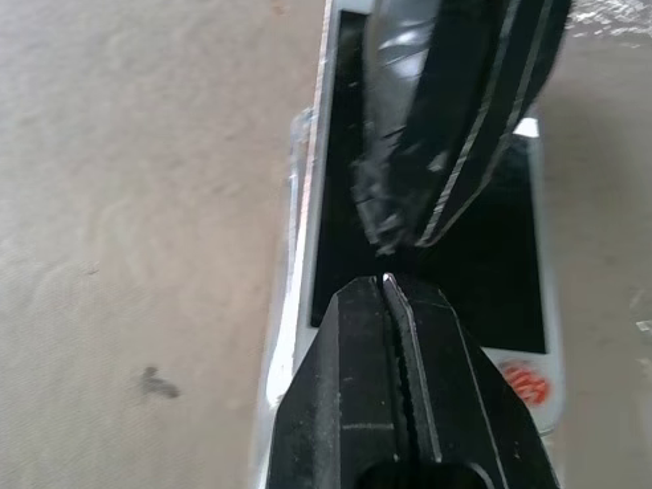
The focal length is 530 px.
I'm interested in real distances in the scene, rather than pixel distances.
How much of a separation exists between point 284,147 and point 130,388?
0.069 metres

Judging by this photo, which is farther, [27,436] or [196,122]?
[196,122]

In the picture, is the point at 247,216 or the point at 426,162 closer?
the point at 426,162

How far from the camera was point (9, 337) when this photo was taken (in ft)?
0.344

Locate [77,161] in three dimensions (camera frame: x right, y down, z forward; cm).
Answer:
(-6.0, -2.0, 12.7)

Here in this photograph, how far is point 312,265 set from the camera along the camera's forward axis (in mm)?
110

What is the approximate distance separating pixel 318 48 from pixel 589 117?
82mm

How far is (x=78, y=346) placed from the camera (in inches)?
4.15

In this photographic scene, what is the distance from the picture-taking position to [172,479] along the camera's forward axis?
0.312 feet

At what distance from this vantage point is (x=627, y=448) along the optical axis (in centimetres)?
10.7

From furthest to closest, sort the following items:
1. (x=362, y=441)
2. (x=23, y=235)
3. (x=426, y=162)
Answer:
(x=23, y=235) > (x=426, y=162) > (x=362, y=441)

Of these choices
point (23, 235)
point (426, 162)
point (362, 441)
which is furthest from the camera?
point (23, 235)

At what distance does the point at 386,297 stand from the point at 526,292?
0.131 feet

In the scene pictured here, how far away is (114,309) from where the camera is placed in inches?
4.34

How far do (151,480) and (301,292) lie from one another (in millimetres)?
45

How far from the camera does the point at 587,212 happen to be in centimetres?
13.8

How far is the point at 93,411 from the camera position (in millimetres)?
100

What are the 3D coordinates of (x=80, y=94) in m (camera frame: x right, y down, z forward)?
(-0.064, -0.039, 0.137)

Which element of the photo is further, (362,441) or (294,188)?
(294,188)

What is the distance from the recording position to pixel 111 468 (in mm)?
95

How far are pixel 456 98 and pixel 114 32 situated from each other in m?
0.106

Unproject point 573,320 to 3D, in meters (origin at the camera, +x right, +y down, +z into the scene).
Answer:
(0.058, 0.018, 0.122)

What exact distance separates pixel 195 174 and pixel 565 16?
0.086 meters
